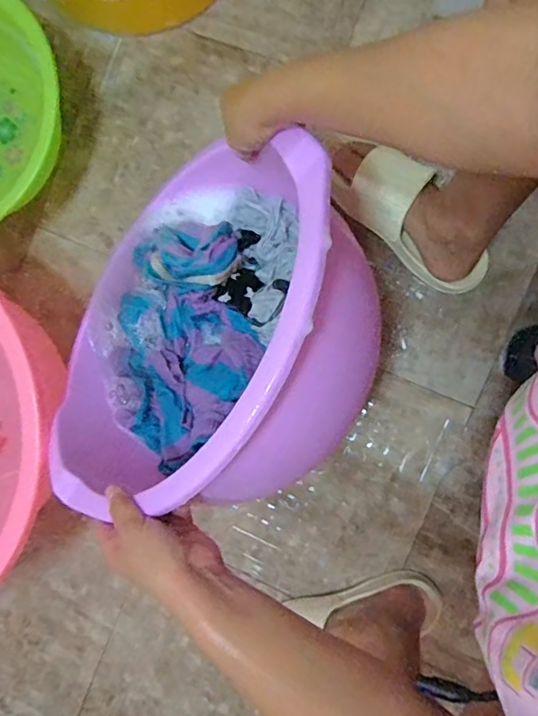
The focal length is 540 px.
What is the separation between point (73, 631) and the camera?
75.7 cm

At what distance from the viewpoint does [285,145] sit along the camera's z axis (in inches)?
17.44

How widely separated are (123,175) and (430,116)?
523 mm

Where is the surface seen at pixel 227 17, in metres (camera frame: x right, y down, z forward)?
(-0.054, -0.445, 0.705)

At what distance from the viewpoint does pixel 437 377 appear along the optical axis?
679 mm

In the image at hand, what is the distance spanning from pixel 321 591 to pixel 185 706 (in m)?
0.250

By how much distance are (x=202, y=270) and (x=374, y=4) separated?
0.414 meters

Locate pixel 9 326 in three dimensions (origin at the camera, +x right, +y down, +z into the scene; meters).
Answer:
(-0.274, -0.033, 0.573)

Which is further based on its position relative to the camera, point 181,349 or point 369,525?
point 369,525

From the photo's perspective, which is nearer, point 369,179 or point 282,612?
point 282,612

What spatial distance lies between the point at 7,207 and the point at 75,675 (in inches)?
25.07

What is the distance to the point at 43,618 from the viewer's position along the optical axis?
2.526 ft

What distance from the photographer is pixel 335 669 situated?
0.356 metres

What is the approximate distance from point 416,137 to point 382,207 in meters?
0.274

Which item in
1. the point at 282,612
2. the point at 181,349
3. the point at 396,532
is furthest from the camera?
the point at 396,532

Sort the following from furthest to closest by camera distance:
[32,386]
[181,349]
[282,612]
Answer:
[181,349]
[32,386]
[282,612]

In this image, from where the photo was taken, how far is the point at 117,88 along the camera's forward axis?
2.414 ft

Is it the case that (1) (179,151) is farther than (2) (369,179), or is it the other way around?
(1) (179,151)

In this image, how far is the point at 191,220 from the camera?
61.8 centimetres

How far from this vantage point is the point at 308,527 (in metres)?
0.713

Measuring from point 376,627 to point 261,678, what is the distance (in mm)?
304

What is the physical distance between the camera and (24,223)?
0.768 metres

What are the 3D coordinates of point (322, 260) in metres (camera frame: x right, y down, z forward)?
(0.039, -0.071, 0.390)
